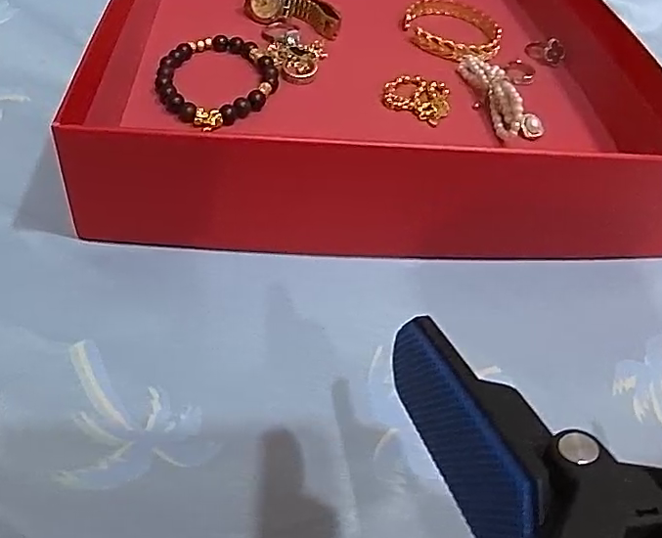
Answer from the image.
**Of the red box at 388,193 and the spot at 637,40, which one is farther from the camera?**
the spot at 637,40

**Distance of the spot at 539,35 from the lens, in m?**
~0.331 m

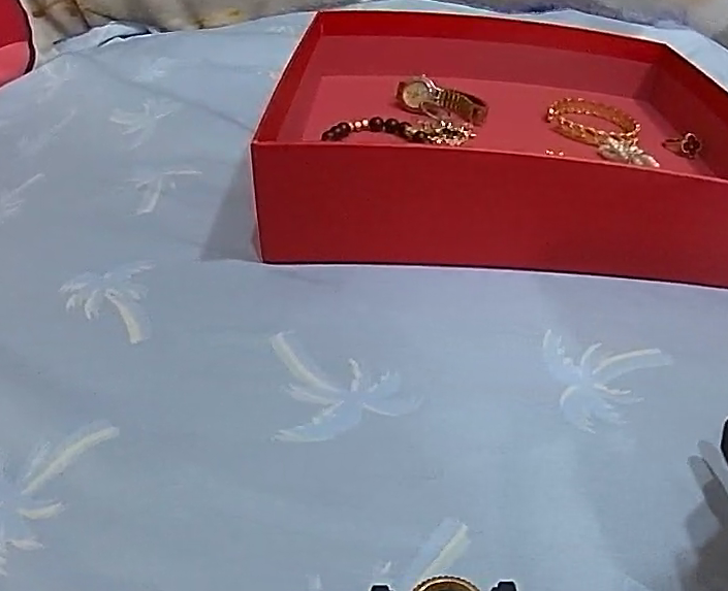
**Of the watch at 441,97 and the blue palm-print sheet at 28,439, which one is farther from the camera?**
the watch

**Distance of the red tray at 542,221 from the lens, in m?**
~0.222 m

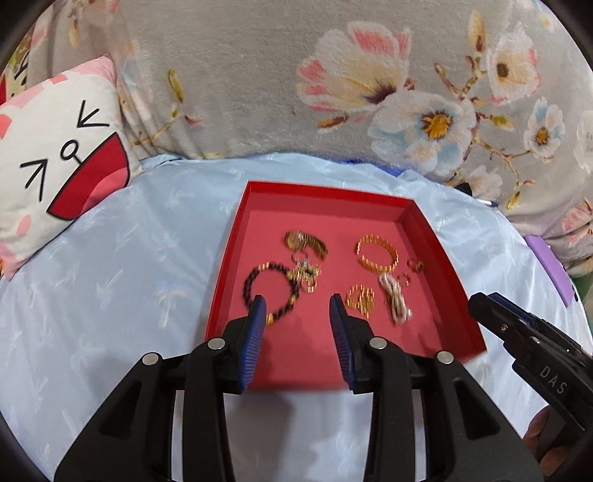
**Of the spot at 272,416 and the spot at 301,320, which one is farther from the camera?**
the spot at 301,320

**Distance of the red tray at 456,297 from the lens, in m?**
~0.196 m

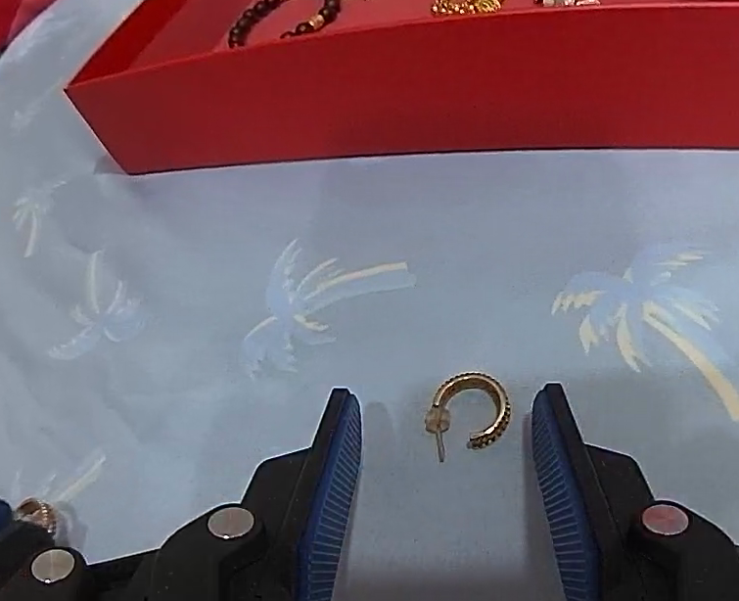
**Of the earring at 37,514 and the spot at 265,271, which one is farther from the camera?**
the spot at 265,271

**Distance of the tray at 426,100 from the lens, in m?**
~0.168 m

